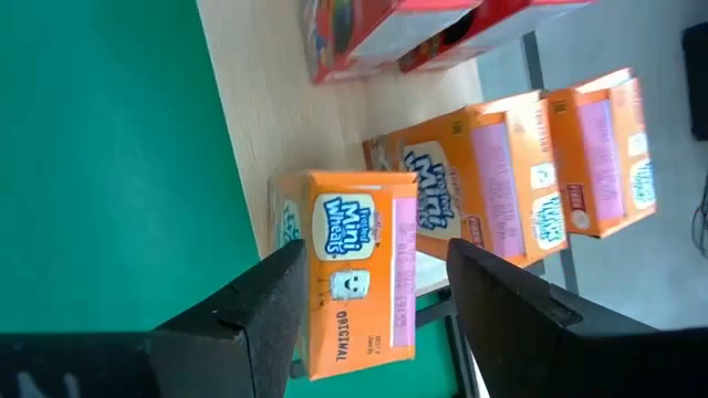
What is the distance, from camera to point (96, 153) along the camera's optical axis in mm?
327

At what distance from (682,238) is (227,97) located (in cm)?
253.2

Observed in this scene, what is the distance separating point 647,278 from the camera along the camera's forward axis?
1844 mm

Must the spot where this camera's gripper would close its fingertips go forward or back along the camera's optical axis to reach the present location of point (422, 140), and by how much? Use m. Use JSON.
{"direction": "forward", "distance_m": 0.069}

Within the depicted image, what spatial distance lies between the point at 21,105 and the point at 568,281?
1.94m

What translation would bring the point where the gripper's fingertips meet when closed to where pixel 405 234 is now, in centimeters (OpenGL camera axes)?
(0.8, 0.5, -1.8)

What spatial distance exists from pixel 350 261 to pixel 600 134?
13.1 cm

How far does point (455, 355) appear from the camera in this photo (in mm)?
448

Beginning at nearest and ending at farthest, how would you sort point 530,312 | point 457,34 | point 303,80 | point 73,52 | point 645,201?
point 530,312 < point 645,201 < point 457,34 < point 303,80 < point 73,52

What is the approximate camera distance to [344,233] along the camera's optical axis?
11.8 centimetres

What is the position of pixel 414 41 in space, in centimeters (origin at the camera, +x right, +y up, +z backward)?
(3.0, 7.5, -17.5)

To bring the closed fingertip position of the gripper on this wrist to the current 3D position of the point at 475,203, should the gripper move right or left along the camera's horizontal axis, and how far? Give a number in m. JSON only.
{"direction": "right", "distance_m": 0.042}

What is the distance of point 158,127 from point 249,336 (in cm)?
34.0

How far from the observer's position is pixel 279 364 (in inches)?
3.07

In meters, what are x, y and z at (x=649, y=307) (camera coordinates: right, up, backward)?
(1.558, -0.585, -1.859)

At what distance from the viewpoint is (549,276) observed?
5.353 feet

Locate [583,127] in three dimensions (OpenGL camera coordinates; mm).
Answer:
(105, 31, -161)

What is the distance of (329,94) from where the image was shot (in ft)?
0.81

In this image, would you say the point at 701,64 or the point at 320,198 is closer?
the point at 320,198

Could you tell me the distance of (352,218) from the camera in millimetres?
119

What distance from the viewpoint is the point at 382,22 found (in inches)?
5.67

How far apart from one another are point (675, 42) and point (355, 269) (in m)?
2.54

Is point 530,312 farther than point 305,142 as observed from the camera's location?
No

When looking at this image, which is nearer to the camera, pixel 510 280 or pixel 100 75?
pixel 510 280

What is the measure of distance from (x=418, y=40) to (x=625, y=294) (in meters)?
2.19

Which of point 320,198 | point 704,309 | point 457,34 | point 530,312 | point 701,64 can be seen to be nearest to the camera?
point 530,312

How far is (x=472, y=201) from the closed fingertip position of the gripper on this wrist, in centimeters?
6.3
